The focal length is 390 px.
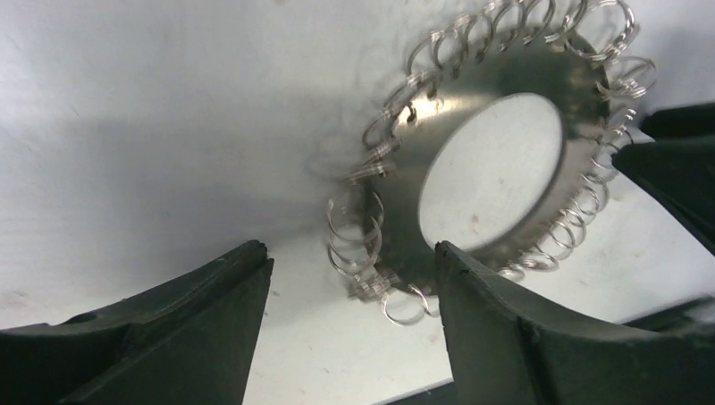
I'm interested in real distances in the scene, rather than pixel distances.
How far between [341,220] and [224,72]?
74 mm

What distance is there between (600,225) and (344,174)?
0.206m

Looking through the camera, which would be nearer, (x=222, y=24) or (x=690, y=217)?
(x=222, y=24)

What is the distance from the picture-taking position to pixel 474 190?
18.9 cm

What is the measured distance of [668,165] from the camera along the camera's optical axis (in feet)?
0.560

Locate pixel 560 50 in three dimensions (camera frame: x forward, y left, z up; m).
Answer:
(0.165, -0.088, 0.065)

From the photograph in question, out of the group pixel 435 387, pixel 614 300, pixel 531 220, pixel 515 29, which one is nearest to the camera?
pixel 515 29

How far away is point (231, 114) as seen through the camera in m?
0.120

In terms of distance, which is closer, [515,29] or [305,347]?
[515,29]

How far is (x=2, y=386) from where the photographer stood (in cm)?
4.5

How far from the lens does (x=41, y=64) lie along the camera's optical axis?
9.4 cm

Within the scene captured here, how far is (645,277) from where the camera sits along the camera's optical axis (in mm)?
361

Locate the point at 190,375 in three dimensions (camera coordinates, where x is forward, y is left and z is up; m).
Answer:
(0.086, 0.037, -0.039)

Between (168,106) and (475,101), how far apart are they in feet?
0.376

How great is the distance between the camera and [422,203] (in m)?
0.178

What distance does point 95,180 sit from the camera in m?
0.113

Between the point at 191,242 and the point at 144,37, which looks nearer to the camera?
the point at 144,37

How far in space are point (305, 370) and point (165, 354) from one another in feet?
0.481

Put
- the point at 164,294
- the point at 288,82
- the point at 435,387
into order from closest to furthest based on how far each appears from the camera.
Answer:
the point at 164,294 → the point at 288,82 → the point at 435,387

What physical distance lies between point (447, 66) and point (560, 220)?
13.7 centimetres

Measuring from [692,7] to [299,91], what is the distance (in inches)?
8.03

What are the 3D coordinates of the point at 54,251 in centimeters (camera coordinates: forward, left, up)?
(11.8, 9.3, -1.5)

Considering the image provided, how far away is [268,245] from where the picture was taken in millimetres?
153
